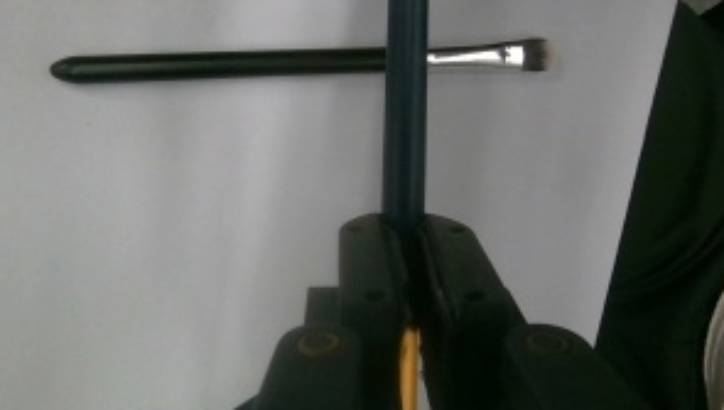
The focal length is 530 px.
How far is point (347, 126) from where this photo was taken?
169 millimetres

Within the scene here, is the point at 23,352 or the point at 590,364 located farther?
the point at 23,352

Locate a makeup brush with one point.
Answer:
[406, 79]

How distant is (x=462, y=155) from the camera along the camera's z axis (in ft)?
0.585

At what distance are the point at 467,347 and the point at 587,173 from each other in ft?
0.452

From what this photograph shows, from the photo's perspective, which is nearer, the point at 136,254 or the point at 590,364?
the point at 590,364

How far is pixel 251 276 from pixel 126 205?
0.137 feet

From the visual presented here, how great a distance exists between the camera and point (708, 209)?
0.312 meters

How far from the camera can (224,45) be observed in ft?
0.522

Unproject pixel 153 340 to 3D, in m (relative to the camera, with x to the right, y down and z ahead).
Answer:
(-0.061, 0.040, 0.153)

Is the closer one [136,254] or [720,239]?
[136,254]

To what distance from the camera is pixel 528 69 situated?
0.182 meters

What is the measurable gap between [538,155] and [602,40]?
4.8cm

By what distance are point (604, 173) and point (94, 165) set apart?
0.552 feet

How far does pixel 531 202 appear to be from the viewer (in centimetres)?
18.5

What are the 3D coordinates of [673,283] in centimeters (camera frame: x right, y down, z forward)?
(18.4, 4.7, 31.6)

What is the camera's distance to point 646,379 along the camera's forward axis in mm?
314

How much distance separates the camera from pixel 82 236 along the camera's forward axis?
0.488 ft
